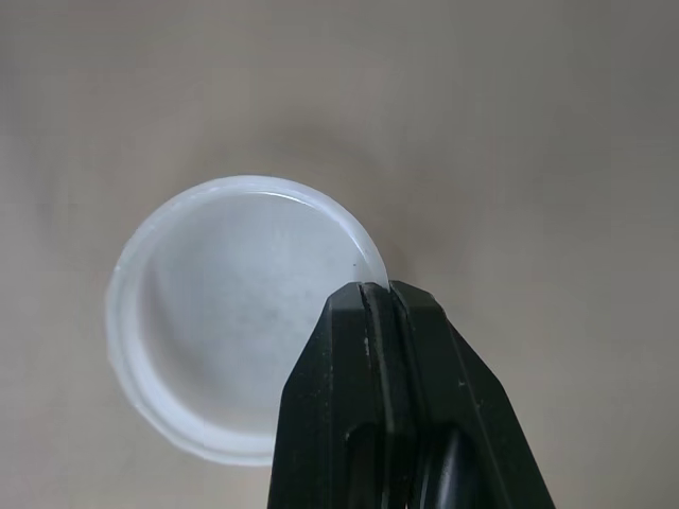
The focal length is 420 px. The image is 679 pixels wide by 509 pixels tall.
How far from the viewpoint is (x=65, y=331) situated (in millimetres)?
104

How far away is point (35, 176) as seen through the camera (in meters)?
0.103

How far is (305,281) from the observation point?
10.7cm

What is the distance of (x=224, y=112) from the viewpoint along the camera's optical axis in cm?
10.1

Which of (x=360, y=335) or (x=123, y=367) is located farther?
(x=123, y=367)

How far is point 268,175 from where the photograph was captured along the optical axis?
0.332 feet

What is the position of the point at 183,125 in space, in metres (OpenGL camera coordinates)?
(-0.039, 0.032, -0.101)

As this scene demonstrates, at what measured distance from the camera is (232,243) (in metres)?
0.102

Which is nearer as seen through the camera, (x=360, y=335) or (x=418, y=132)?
(x=360, y=335)

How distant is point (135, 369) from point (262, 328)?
0.108 feet

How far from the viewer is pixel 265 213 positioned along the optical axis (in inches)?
3.95

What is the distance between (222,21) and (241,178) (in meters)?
0.039

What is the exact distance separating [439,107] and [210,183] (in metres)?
0.060

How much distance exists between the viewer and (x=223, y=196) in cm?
9.9

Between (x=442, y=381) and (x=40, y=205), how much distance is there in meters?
0.105

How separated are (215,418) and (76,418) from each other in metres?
0.036

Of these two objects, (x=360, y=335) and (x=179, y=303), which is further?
(x=179, y=303)

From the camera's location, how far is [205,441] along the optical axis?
104 millimetres

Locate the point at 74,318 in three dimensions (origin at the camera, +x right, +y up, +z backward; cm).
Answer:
(-6.8, -1.6, -10.4)

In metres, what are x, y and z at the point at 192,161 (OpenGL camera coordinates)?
(-0.036, 0.023, -0.101)

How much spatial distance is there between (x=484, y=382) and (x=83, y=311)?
96 mm
